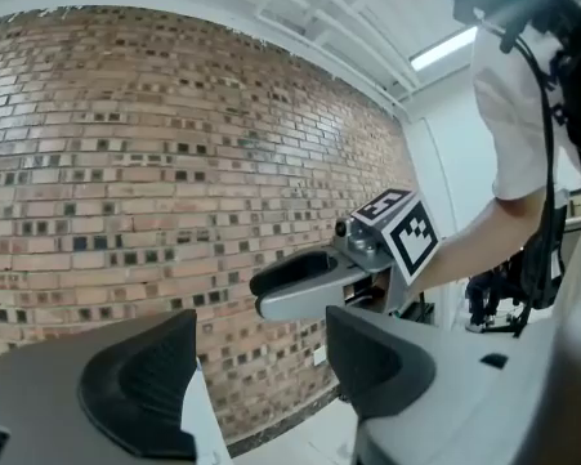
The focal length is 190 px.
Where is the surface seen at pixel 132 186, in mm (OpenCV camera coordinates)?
(-568, -160, 549)

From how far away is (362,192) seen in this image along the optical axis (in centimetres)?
144.3

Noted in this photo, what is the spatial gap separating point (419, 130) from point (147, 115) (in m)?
3.03

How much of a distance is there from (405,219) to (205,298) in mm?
732

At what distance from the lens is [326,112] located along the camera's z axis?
4.269 ft

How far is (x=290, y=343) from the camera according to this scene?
0.92 m

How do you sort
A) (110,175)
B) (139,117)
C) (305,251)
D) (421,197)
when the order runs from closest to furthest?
(421,197), (305,251), (110,175), (139,117)

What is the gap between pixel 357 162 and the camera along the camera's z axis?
145.5 cm

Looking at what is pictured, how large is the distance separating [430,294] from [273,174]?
4.918 feet

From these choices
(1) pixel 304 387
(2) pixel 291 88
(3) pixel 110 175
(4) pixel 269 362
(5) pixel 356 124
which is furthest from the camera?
(5) pixel 356 124

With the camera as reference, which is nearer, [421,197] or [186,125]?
[421,197]

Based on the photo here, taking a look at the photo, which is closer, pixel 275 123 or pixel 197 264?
pixel 197 264

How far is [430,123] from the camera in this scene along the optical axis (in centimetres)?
210.3

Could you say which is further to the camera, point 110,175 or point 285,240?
point 285,240

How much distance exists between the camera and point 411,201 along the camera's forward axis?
16.5 cm

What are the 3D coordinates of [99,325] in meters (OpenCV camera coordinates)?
(-0.629, 0.340, 0.448)

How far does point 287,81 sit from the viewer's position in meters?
1.10

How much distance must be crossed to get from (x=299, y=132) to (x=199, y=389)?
1.30m

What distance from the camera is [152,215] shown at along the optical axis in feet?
1.95

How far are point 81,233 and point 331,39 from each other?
241.5 cm

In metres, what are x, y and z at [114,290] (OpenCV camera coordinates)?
(-0.587, 0.215, 0.493)

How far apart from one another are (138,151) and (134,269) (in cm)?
44.9

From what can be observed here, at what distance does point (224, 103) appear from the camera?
2.630 ft
